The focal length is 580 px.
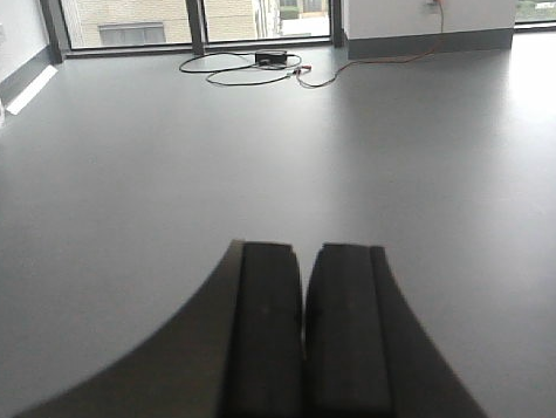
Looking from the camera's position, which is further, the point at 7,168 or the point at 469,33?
the point at 469,33

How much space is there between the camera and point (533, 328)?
4.391ft

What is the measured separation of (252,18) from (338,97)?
105.7cm

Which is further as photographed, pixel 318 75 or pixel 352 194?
pixel 318 75

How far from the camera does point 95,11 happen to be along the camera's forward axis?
337.5 centimetres

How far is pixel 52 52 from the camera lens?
335.3 cm

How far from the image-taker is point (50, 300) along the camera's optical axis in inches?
61.21

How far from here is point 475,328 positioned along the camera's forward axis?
1352mm

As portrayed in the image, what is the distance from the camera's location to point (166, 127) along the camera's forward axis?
245.6 cm

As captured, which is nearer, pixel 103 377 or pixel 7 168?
pixel 103 377

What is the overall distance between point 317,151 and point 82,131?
1.041 m

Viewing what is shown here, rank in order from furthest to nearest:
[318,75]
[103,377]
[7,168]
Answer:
[318,75]
[7,168]
[103,377]

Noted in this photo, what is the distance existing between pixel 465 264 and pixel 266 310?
5.029 feet

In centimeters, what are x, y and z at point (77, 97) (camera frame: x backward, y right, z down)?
(-282.6, -98.0, -54.6)

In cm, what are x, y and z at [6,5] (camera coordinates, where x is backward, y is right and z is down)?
(-292.8, -138.9, -104.4)

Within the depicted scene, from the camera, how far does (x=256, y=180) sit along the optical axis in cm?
200.6

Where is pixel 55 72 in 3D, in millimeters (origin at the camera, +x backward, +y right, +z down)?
(-3198, -1235, -762)

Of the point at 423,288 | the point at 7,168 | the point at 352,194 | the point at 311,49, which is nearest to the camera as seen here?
the point at 423,288

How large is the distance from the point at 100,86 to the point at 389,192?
177.5cm

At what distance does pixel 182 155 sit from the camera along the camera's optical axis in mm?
2221

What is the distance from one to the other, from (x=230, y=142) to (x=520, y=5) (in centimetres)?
206.7

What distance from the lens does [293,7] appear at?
3.306 m

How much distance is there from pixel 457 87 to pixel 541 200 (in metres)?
0.998
